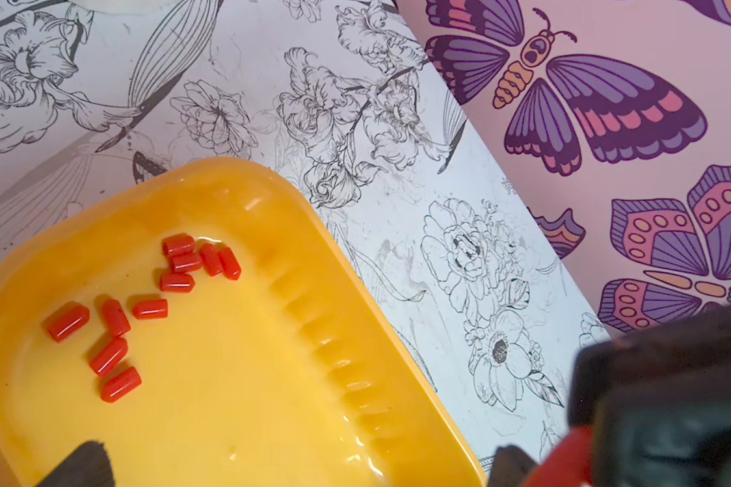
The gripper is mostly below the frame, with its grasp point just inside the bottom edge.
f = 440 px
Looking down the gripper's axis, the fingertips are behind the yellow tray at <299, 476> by 9.6 cm.
